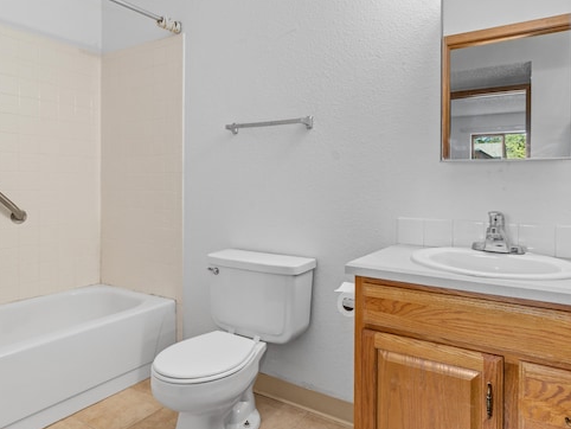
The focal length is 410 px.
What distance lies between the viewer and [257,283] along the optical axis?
6.13 feet

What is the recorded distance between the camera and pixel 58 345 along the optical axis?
1.91 metres

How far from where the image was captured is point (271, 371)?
2.11 m

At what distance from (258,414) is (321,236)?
87 centimetres

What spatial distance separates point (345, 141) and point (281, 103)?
41 centimetres

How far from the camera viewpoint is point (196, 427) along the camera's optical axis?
5.42 ft

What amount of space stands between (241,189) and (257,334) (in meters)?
0.74

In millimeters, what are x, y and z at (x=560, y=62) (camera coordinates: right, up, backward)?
(949, 525, -1367)

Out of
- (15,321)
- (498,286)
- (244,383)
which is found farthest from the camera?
(15,321)

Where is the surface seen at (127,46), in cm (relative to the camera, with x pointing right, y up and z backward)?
(-102, 108, -263)

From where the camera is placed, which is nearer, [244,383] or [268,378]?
[244,383]

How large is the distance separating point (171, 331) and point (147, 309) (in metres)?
0.23

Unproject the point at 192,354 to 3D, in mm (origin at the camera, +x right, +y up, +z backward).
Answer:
(-369, -557, -1660)

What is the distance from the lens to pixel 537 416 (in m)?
1.04

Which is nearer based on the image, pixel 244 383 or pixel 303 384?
pixel 244 383

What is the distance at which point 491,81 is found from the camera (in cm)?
148

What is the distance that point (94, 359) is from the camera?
2060 millimetres

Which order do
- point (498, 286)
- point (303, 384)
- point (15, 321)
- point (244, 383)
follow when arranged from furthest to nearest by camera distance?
1. point (15, 321)
2. point (303, 384)
3. point (244, 383)
4. point (498, 286)

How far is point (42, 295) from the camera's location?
254cm

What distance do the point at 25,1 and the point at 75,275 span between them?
5.52 feet

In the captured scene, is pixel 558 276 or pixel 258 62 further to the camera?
pixel 258 62

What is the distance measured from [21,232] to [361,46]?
7.11 feet

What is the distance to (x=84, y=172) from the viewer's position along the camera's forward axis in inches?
108
